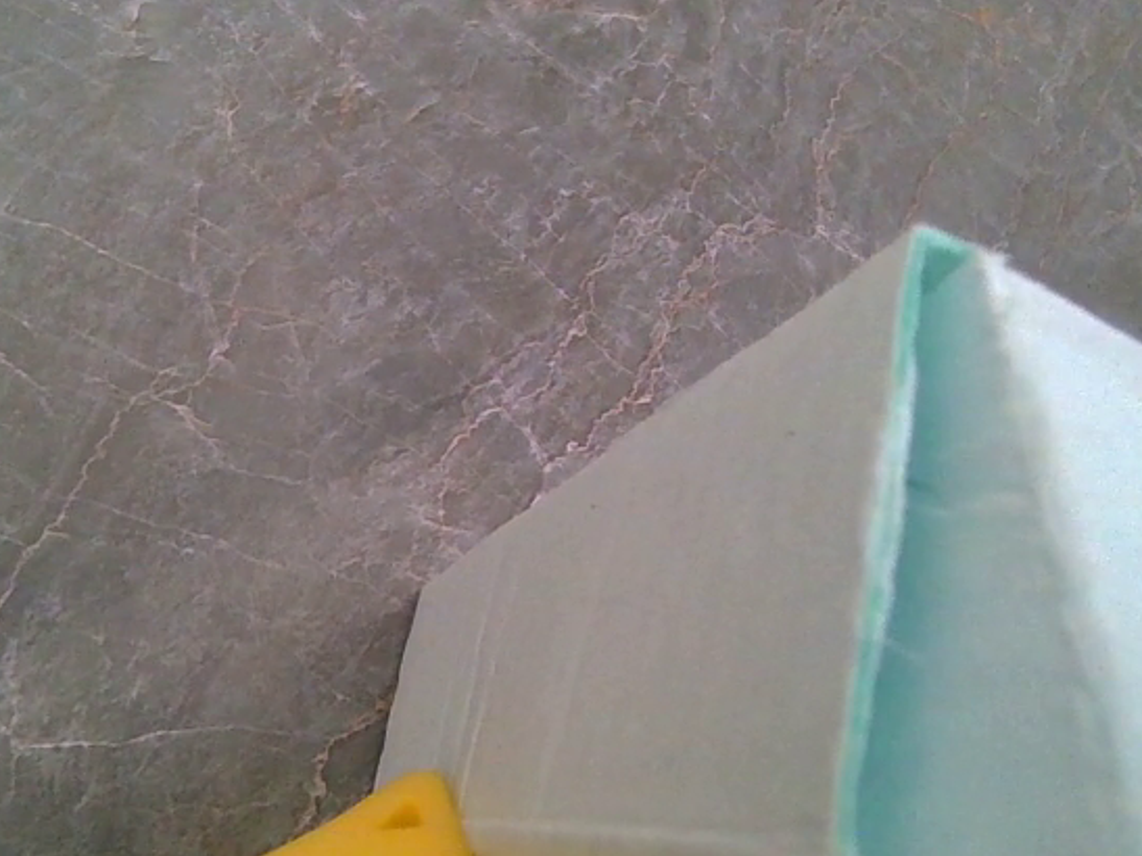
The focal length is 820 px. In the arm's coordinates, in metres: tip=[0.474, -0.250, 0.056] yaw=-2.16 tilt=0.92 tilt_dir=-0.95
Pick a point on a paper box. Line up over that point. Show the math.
Paper box: pixel (696, 685)
Spot straight below the gripper: (486, 802)
Gap right in the picture ~ -0.003 m
Gap up in the picture ~ 0.006 m
Picture right, in the arm's axes = (cos(yaw), sin(yaw)) = (cos(-2.16), sin(-2.16)) = (-0.556, -0.831)
Picture up, in the arm's axes = (-sin(yaw), cos(yaw)) = (0.831, -0.556)
Move = gap right * picture right + gap up * picture up = -0.003 * (-0.556, -0.831) + 0.006 * (0.831, -0.556) = (0.007, -0.001) m
Target = tip + move = (0.474, -0.250) + (0.007, -0.001) = (0.481, -0.251) m
Length of the move = sqrt(0.007**2 + (-0.001)**2) = 0.007 m
Lined up already (within 0.02 m)? 0.007 < 0.02, so yes
